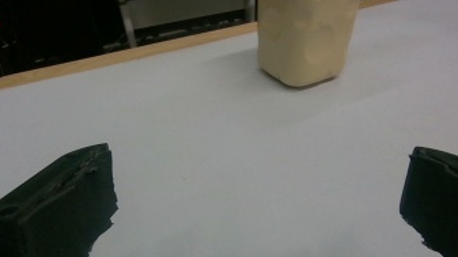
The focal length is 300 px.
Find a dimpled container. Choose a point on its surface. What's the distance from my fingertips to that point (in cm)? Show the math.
Where the fingertips would meet: pixel (254, 165), depth ≈ 11.4 cm
Dimpled container: pixel (306, 10), depth ≈ 26.9 cm
Ahead = object depth - fingertip depth = 26.9 - 11.4 = 15.5 cm
Right of the fingertips ≈ 6.0 cm
Down from the fingertips ≈ -13.2 cm
Distance = √(ahead² + right² + down²) = √(15.5² + 6.0² + (-13.2)²) = 21.2 cm
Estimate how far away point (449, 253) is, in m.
0.075
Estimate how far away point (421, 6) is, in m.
0.542
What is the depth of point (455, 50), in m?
0.391
